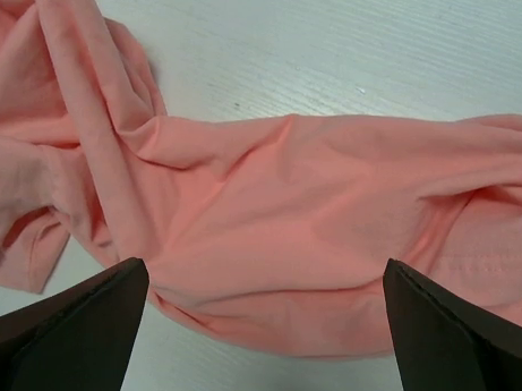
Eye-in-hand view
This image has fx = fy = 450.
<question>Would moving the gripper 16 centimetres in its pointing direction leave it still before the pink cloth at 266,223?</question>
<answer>nope</answer>
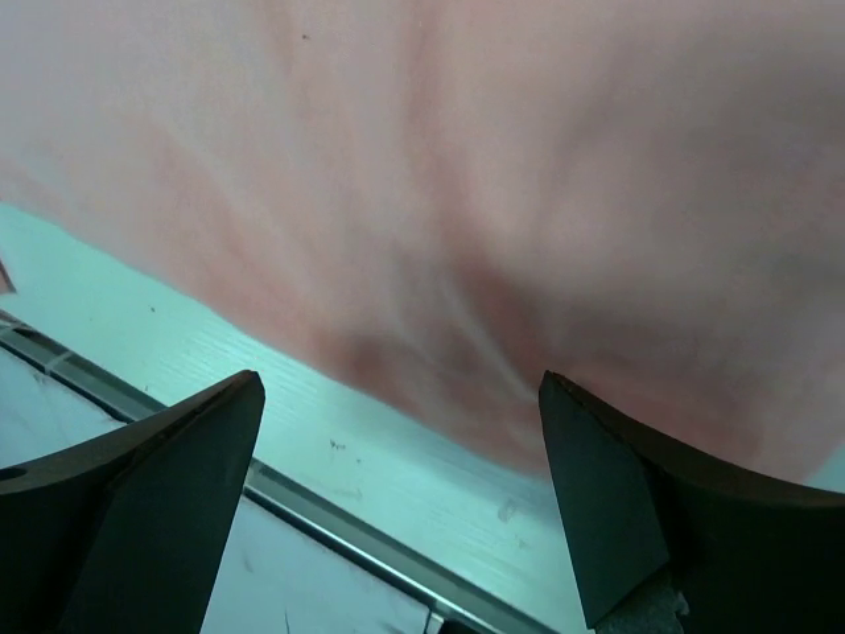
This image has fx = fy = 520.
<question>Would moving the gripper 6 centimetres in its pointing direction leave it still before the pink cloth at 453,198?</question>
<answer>nope</answer>
